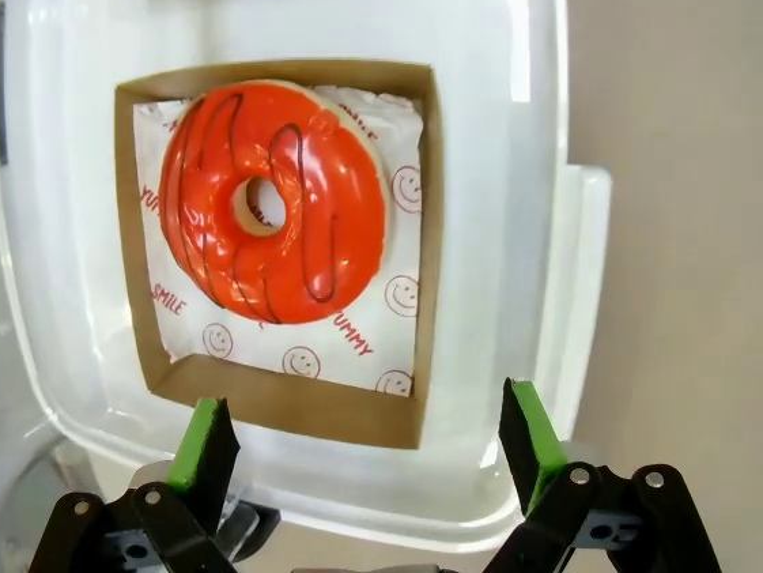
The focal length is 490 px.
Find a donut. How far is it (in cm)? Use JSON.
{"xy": [335, 211], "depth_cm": 16.3}
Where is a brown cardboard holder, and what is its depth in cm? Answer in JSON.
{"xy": [289, 407], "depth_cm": 21.1}
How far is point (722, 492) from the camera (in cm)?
17.5
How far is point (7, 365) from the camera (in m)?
0.26
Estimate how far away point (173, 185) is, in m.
0.18
